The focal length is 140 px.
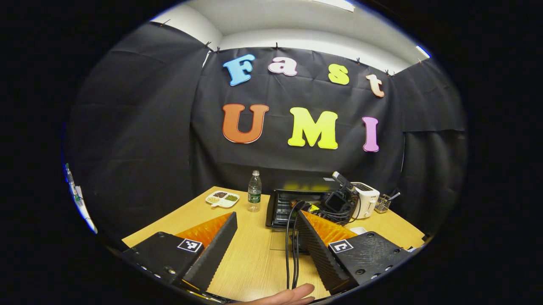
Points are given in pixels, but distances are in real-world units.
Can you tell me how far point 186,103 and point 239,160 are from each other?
1.825ft

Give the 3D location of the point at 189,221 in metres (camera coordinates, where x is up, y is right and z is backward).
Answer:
(-0.287, -0.305, -0.392)

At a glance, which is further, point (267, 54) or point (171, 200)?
point (267, 54)

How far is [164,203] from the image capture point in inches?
23.48

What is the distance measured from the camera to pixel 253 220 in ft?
1.610

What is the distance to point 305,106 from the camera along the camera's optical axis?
835 millimetres

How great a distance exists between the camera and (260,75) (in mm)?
828

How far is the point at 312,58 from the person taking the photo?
792mm

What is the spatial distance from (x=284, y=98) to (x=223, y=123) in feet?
1.475

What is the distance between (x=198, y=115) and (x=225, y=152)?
0.337m

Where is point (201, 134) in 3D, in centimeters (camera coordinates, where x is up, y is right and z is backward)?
(16.0, -44.2, -79.7)

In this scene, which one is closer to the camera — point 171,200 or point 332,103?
point 171,200

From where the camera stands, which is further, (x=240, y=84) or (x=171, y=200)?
(x=240, y=84)

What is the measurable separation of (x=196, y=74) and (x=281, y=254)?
47.06 inches

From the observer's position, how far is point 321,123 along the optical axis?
816 millimetres

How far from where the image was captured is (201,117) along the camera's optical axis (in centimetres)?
77.9

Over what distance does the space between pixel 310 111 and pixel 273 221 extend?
0.771 metres

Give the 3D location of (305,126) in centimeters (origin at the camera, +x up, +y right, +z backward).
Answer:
(21.5, 23.1, -82.5)

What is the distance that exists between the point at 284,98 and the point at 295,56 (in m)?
0.499

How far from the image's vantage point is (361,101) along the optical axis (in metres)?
0.767

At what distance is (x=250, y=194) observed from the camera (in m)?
0.562
